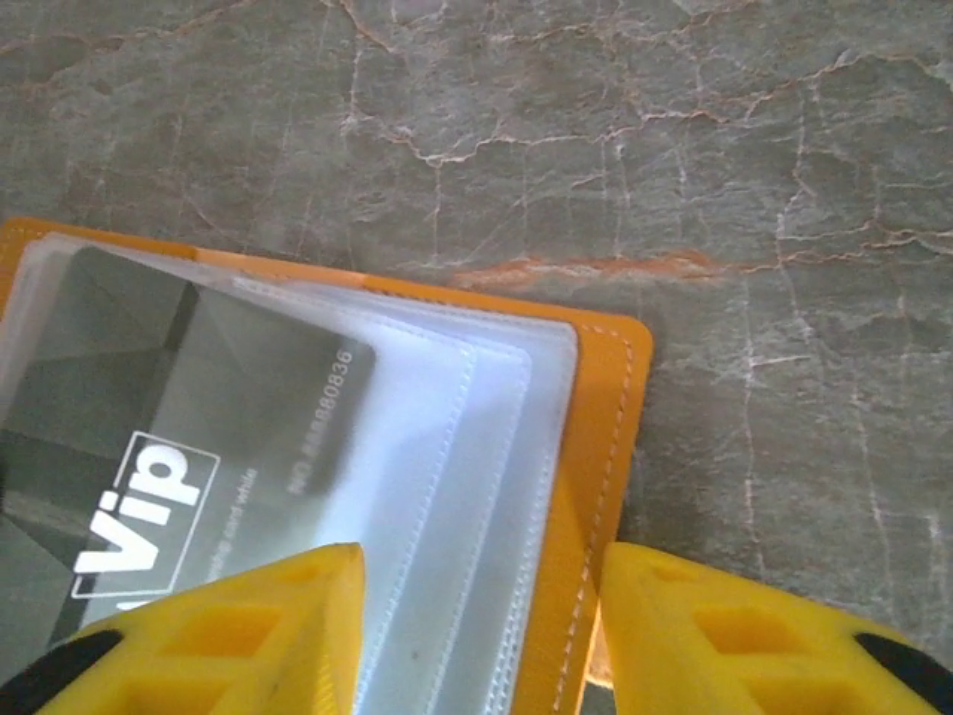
What is the lateral distance, with direction, from the gripper tips to the dark grey card marked VIP at column 164, row 447 in cm? Count right as positive.
-6.3
How far forward, along the gripper's axis, is the dark grey card marked VIP at column 164, row 447 from the tips of the jaws in cm?
2.5
how far up or down should you move the gripper, in its own frame, to line up on the dark grey card marked VIP at column 164, row 447 in cm? Use signs: + is down.
-0.6
